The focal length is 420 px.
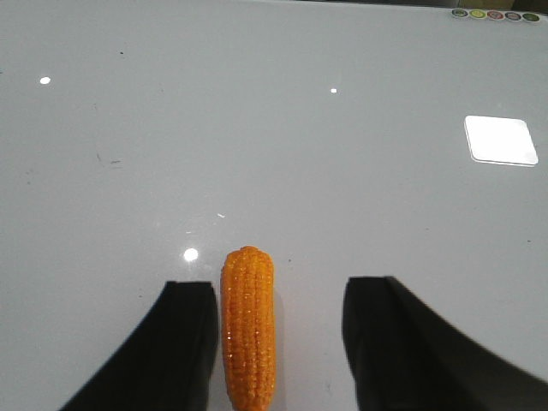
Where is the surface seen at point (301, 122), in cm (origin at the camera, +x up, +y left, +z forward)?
(9.2, -3.9, 53.0)

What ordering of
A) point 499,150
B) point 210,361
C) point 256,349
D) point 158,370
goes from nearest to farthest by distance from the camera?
point 158,370 < point 210,361 < point 256,349 < point 499,150

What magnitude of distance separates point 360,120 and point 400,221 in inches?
6.18

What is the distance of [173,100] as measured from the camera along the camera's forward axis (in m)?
0.56

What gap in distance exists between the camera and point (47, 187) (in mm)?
463

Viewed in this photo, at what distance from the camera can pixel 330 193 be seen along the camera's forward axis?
0.46 m

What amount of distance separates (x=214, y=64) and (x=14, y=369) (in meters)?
0.44

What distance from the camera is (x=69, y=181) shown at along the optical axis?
46.7 cm

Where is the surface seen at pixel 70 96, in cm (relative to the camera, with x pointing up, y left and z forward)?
(13.1, 26.4, 56.0)

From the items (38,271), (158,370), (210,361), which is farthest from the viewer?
(38,271)

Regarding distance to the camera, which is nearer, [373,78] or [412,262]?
[412,262]

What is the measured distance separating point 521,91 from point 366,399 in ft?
1.97

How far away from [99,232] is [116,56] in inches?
12.28

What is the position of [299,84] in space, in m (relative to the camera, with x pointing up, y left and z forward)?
(0.152, -0.038, 0.579)

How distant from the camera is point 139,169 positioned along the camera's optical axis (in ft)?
1.57

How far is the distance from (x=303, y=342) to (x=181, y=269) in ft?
0.43

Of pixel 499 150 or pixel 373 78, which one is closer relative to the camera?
pixel 499 150

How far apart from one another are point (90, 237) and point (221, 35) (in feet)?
1.26

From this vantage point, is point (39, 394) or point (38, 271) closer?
point (39, 394)

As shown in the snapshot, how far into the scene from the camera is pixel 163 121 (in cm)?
53.0

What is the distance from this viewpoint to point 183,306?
0.10 m

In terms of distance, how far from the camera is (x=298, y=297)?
38.3cm

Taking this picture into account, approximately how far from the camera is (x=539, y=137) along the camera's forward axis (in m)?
0.51
